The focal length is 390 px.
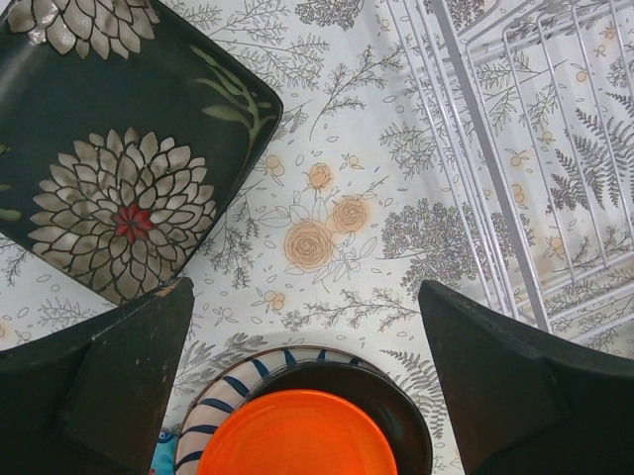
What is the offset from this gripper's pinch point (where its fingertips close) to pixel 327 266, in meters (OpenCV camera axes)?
(0.016, 0.003, 0.167)

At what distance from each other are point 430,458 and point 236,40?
1.136ft

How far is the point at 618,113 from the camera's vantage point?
1.062 feet

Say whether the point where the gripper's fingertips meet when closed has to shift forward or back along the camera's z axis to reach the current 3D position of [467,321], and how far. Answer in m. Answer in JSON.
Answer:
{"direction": "back", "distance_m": 0.043}

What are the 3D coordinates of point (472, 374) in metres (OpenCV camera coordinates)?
(0.044, 0.036, 0.104)

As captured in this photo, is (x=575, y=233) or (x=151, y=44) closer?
(x=151, y=44)

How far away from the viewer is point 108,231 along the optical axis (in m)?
0.289

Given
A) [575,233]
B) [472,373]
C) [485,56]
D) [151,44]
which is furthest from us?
[575,233]

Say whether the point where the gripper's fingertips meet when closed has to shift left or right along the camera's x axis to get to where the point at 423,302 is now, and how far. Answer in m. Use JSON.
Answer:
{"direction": "right", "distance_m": 0.045}

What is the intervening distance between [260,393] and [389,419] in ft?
0.323

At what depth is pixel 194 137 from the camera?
0.948 ft

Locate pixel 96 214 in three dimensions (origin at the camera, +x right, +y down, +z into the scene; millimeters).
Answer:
(-159, -20, 288)

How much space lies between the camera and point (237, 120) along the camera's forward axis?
0.935ft

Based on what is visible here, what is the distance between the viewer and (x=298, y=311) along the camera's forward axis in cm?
31.8

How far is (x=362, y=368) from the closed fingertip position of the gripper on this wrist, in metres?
0.156

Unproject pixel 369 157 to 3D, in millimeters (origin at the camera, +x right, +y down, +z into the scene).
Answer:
(49, -67, 311)

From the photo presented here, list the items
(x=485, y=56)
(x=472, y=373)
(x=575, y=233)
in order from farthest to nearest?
(x=575, y=233)
(x=485, y=56)
(x=472, y=373)

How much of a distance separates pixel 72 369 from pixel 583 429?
0.092m

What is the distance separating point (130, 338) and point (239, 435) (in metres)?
0.223

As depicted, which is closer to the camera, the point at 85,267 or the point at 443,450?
the point at 85,267

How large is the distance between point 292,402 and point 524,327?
0.735ft

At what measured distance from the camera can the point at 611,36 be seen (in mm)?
317

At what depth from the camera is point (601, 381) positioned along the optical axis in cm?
5.8

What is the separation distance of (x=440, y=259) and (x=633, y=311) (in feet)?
0.616

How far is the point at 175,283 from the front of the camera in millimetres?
135

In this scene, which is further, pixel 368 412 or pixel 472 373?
pixel 368 412

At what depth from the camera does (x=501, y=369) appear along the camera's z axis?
0.288 feet
